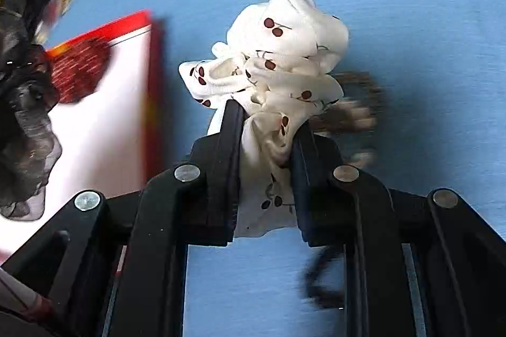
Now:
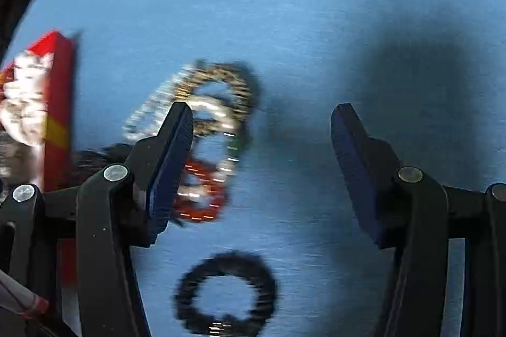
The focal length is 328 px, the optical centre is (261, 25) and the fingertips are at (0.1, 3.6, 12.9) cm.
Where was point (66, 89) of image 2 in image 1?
[157, 71]
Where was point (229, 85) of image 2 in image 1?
[365, 91]
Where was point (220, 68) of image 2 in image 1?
[355, 75]
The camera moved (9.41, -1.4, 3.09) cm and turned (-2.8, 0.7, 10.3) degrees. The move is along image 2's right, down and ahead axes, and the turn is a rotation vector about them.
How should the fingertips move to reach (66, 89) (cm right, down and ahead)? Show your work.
Same point in image 1: (157, 71)
Lens distortion: too large to triangulate
Depth: about 28.2 cm
Right of the camera: about -19.5 cm
Down from the camera: about 6.4 cm
Offset = (right, down, depth) - fingertips = (-19.5, 6.4, 28.2) - (0.1, 3.6, 12.9) = (-19.6, 2.8, 15.3) cm
Between the fingers? no
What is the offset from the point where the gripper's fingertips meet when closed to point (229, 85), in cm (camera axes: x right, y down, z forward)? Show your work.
Same point in image 1: (365, 91)
Lens distortion: small
Without the rotation = (365, 91) rotated by (2.8, -0.7, -10.3) degrees = (368, 55)
Disparity in x = 368 - 229 = 139 px
Pixels from centre = 368 - 261 = 107 px
Depth = (focal length * move right - pixels from centre * move ahead) / disparity = (328 * 9.41 - 107 * 3.09) / 139 = (3086.48 - 330.63) / 139 = 2755.85 / 139 = 19.8 cm
Right of the camera = (x - centre x) * depth / focal length = (229 - 261) * 19.8 / 328 = -1.9 cm
Down from the camera = (y - centre y) * depth / focal length = (85 - 25) * 19.8 / 328 = 3.6 cm
Offset = (right, down, depth) - fingertips = (-1.9, 3.6, 19.8) - (0.1, 3.6, 12.9) = (-2.0, 0.0, 6.9) cm
Between the fingers? no
